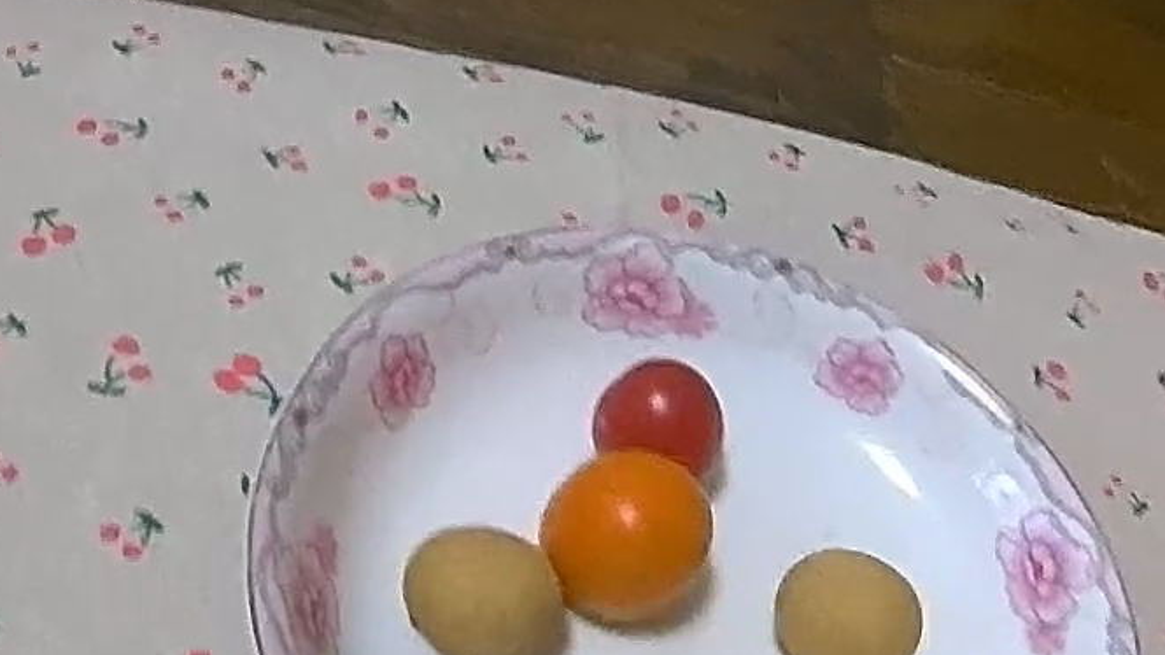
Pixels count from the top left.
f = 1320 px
How far should the jaws open to grab the small orange at pixel 624,529? Reply in plain English.
=> Close to 3.3cm.
How long would a straight line from the small orange at pixel 624,529 to the tan round fruit at pixel 848,615 be? Reply in plain English.
=> It comes to 5.0cm.
What's the camera depth reading for the small orange at pixel 624,529? Reply in plain English.
=> Somewhere near 24.6cm.
